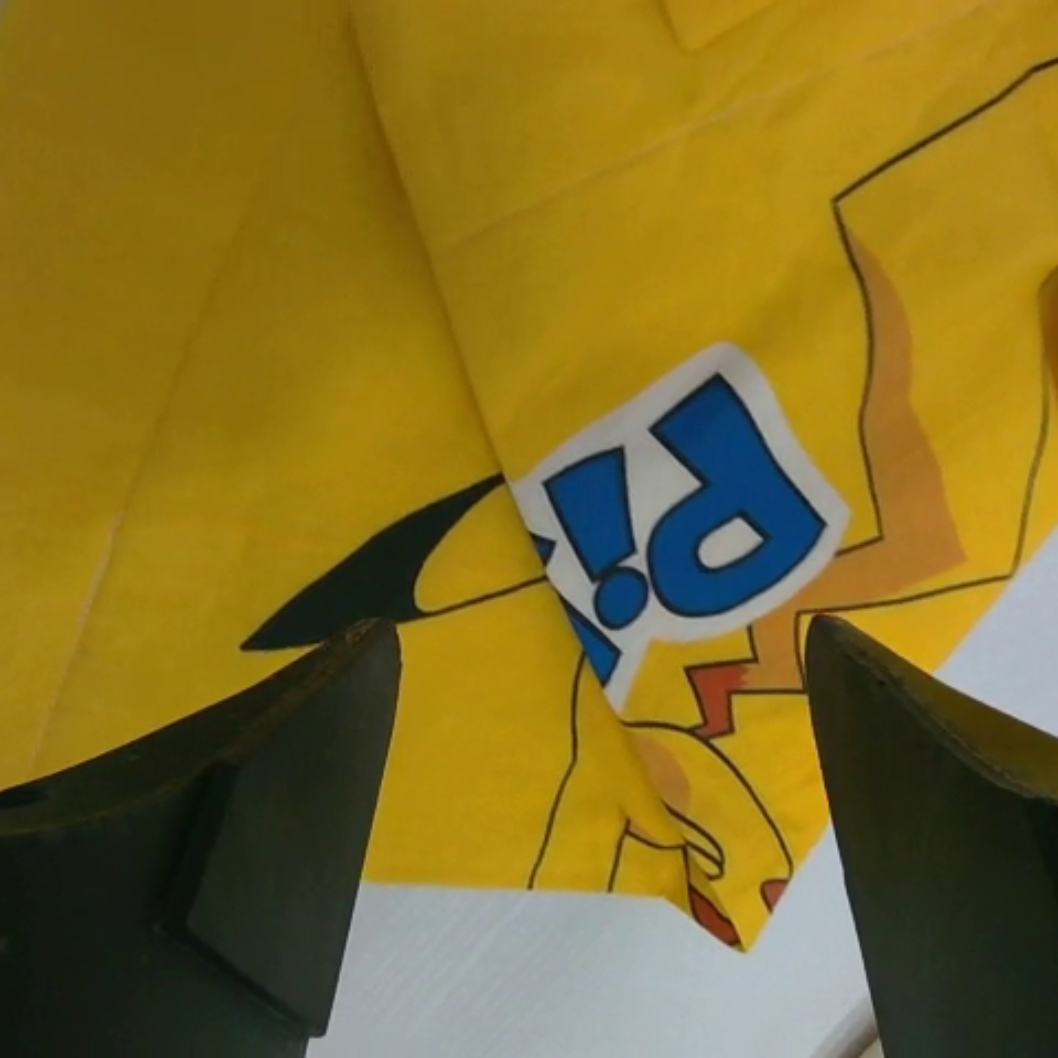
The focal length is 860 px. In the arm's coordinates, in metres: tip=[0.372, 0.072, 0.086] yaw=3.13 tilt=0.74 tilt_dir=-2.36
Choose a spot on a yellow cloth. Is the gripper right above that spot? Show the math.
Yellow cloth: at (276, 274)
Going straight down, the gripper lands at: (450, 526)
Offset right in the image ≈ -0.033 m
Offset up in the image ≈ 0.059 m
Image right, in the arm's axes = (cos(yaw), sin(yaw)) = (cos(3.13), sin(3.13)) = (-1.000, 0.012)
Image up, in the arm's axes = (-sin(yaw), cos(yaw)) = (-0.012, -1.000)
Move = offset right × image right + offset up × image up = -0.033 × (-1.000, 0.012) + 0.059 × (-0.012, -1.000) = (0.032, -0.059) m
New position = tip + move = (0.372, 0.072) + (0.032, -0.059) = (0.404, 0.013) m
Length of the move = √(0.032² + (-0.059)²) = 0.067 m
Lined up (within 0.02 m)? 0.067 ≥ 0.02, so no
